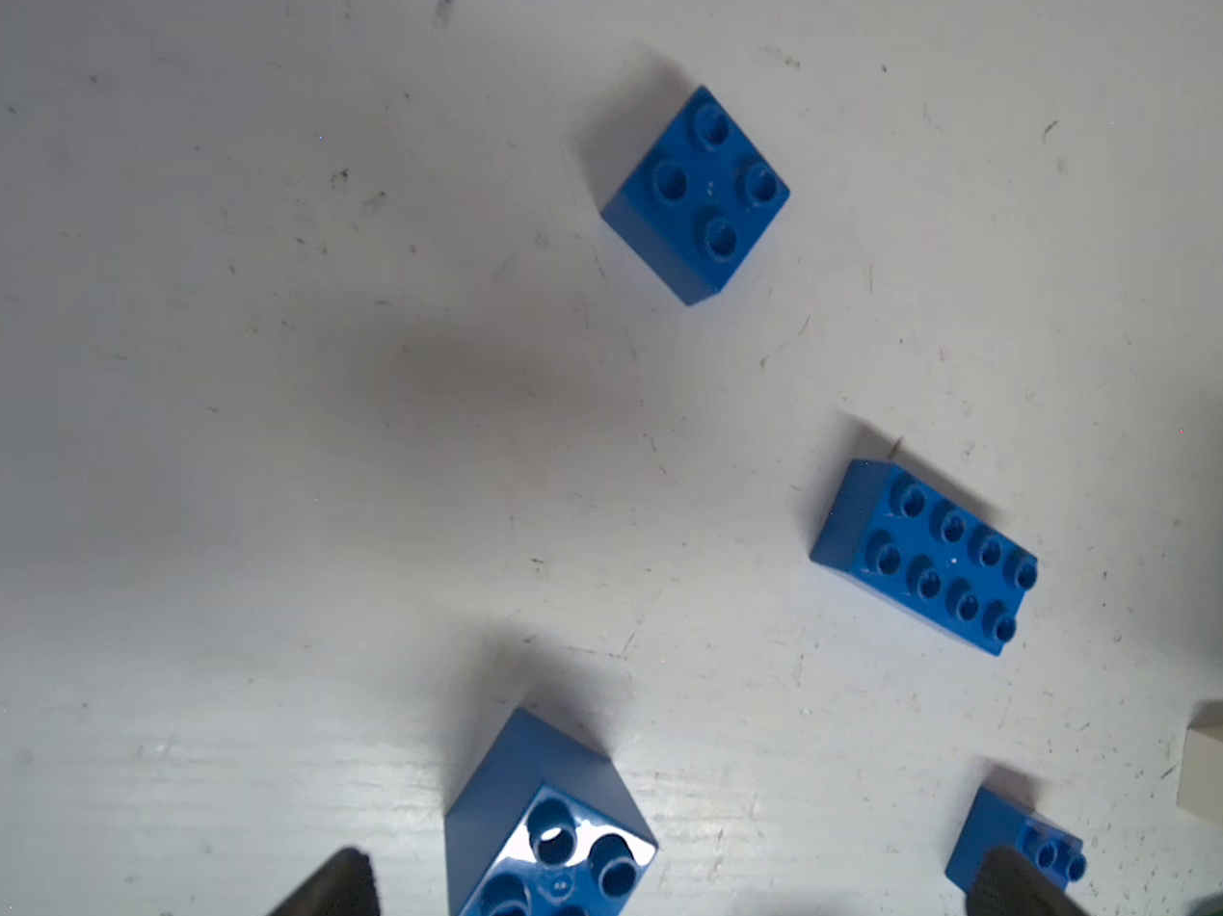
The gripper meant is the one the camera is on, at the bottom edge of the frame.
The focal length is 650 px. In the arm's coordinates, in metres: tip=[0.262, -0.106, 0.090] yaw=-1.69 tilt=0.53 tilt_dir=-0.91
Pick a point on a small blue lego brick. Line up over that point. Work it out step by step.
Small blue lego brick: at (697, 202)
Going straight down, the gripper lands at: (552, 687)
Error right in the picture: about 0.032 m
Error up in the picture: about 0.110 m
Picture right, in the arm's axes = (cos(yaw), sin(yaw)) = (cos(-1.69), sin(-1.69)) = (-0.119, -0.993)
Picture up, in the arm's axes = (-sin(yaw), cos(yaw)) = (0.993, -0.119)
Move = error right * picture right + error up * picture up = 0.032 * (-0.119, -0.993) + 0.110 * (0.993, -0.119) = (0.105, -0.045) m
Goal = tip + move = (0.262, -0.106) + (0.105, -0.045) = (0.367, -0.151) m
Length of the move = sqrt(0.105^2 + (-0.045)^2) = 0.114 m
Lined up to begin with (within 0.02 m)? 0.114 >= 0.02, so no
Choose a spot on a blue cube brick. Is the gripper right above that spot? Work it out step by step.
Blue cube brick: at (549, 845)
Going straight down, the gripper lands at: (552, 687)
Error right in the picture: about -0.009 m
Error up in the picture: about -0.017 m
Picture right, in the arm's axes = (cos(yaw), sin(yaw)) = (cos(-1.69), sin(-1.69)) = (-0.119, -0.993)
Picture up, in the arm's axes = (-sin(yaw), cos(yaw)) = (0.993, -0.119)
Move = error right * picture right + error up * picture up = -0.009 * (-0.119, -0.993) + (-0.017) * (0.993, -0.119) = (-0.016, 0.011) m
Goal = tip + move = (0.262, -0.106) + (-0.016, 0.011) = (0.246, -0.095) m
Length of the move = sqrt((-0.016)^2 + 0.011^2) = 0.019 m
Lined up (within 0.02 m)? 0.019 < 0.02, so yes
